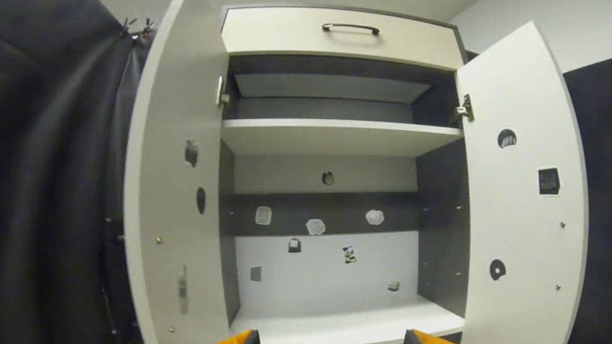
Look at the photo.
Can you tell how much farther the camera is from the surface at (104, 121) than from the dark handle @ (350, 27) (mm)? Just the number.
194
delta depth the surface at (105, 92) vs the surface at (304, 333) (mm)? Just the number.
215
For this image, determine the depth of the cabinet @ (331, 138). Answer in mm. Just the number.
594
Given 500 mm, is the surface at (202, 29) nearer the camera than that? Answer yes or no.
Yes
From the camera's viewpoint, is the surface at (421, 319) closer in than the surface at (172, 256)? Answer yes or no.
No
